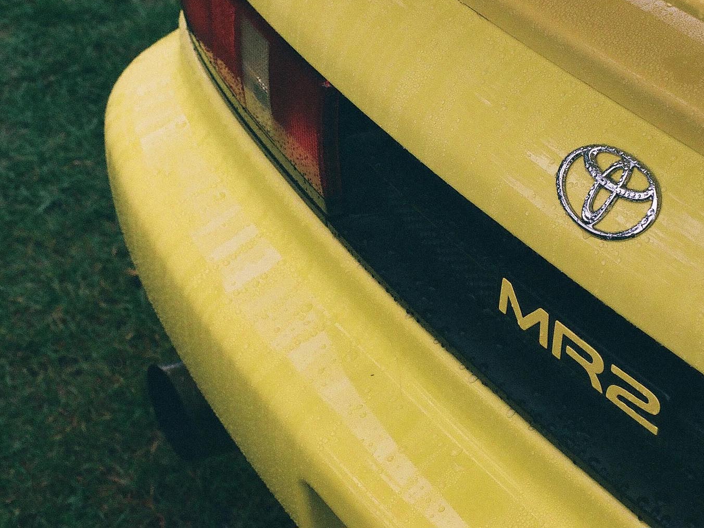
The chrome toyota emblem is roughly 7.8 centimetres across.
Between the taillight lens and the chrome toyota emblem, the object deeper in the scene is the taillight lens.
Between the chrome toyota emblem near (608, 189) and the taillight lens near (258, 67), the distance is 43.0 centimetres.
